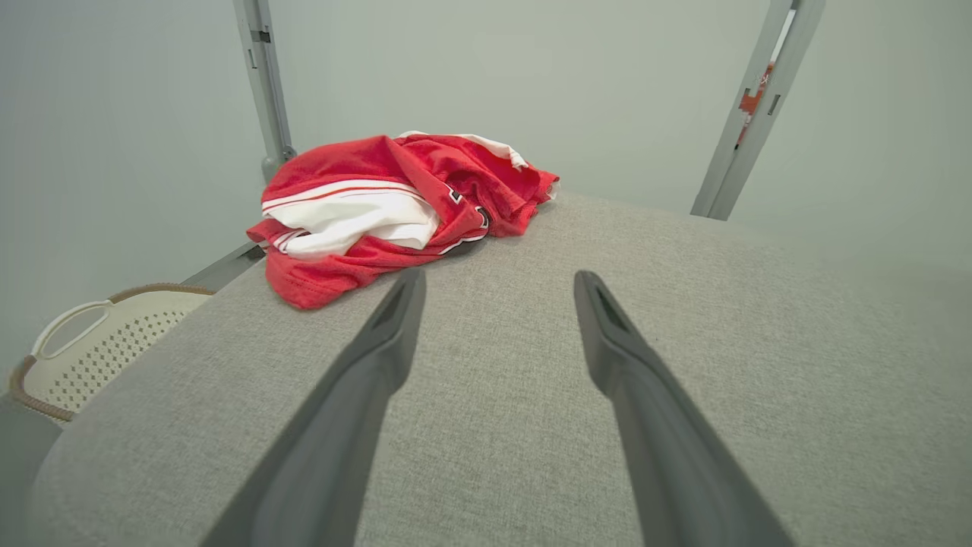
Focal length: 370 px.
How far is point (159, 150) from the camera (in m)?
0.608
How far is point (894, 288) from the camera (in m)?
0.351
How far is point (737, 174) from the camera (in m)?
0.702
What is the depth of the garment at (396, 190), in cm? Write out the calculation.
Actual size ~ 12.2 cm
Edges: (377, 136), (423, 263)
Size in the image = sqrt((423 - 377)**2 + (263 - 136)**2) = 135 px
Depth = focal length * actual size / size in the image = 370 * 12.2 / 135 = 33.4 cm
